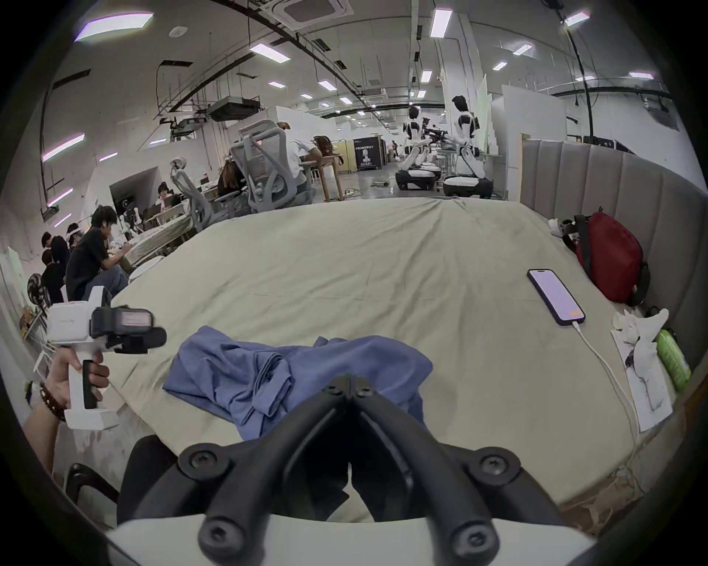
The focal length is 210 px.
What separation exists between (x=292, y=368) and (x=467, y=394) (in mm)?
202

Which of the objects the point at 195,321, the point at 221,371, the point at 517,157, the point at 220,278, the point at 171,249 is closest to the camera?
the point at 221,371

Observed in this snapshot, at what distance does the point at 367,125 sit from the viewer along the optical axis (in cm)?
597.3

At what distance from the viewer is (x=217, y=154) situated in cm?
542.8

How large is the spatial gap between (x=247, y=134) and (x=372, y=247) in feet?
4.629

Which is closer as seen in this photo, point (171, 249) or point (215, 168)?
point (171, 249)

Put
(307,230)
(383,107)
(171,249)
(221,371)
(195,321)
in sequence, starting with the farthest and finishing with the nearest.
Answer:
(383,107) > (171,249) > (307,230) > (195,321) > (221,371)

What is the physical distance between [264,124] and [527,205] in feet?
5.533

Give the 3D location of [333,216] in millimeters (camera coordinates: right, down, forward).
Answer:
(-86, -274, 834)

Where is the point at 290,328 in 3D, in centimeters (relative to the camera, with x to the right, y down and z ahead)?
(-10.5, 7.5, 32.9)

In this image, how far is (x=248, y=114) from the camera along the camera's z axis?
191.96 inches

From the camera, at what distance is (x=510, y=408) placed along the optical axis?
171 millimetres

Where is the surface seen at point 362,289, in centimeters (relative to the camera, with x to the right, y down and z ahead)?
(1.6, 1.1, 39.5)

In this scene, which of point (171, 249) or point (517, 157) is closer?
point (171, 249)

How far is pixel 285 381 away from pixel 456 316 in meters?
0.262

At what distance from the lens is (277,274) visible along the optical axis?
486 millimetres

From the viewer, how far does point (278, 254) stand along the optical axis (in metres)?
0.583

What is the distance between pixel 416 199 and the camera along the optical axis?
935 mm

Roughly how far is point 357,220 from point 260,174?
1.115 metres

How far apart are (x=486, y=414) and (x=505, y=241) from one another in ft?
1.630

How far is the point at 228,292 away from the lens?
448mm

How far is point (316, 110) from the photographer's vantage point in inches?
229.96

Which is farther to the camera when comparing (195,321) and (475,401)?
(195,321)
